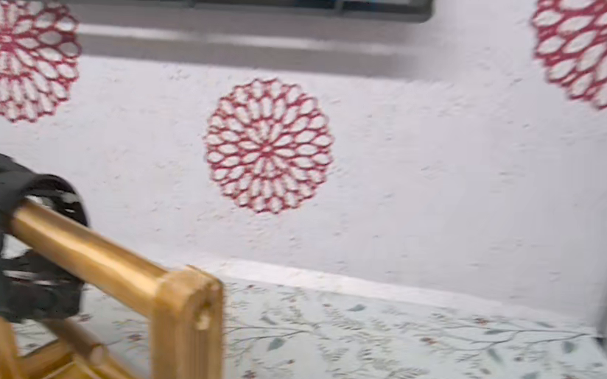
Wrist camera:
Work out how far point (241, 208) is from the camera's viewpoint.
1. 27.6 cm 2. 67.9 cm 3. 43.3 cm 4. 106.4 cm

2.

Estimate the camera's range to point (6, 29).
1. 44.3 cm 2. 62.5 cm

2.

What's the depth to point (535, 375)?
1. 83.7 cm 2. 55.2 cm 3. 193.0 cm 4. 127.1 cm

2.

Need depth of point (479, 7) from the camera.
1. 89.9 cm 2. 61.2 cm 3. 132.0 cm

2.

